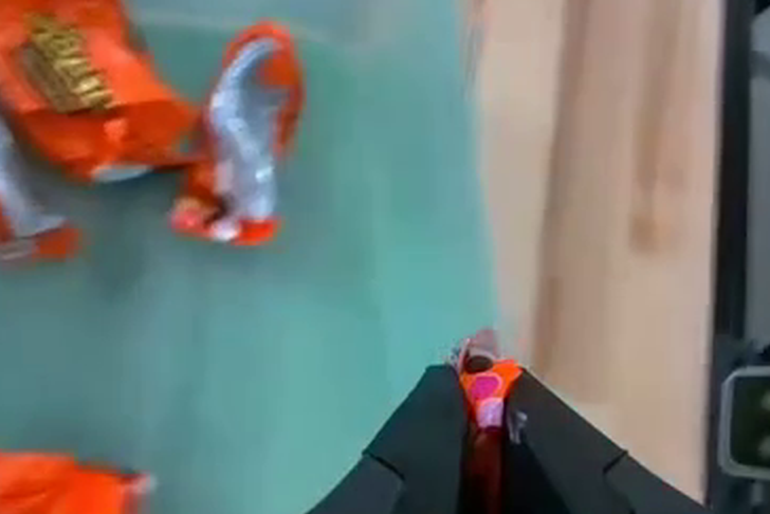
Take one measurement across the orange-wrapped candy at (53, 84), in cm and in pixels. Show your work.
Real span ~ 4.3 cm
Edge pixels: (5, 115), (132, 35)
Span in pixels = sqrt((132 - 5)**2 + (115 - 35)**2) = 150 px
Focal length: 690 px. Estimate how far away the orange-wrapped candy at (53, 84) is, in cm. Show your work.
Distance = focal length * real span / span in pixels = 690 * 4.3 / 150 = 19.8 cm
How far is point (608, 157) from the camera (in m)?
0.30
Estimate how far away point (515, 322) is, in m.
0.27
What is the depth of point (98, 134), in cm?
20.0
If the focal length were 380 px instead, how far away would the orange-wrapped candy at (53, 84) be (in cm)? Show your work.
Distance = focal length * real span / span in pixels = 380 * 4.3 / 150 = 10.9 cm
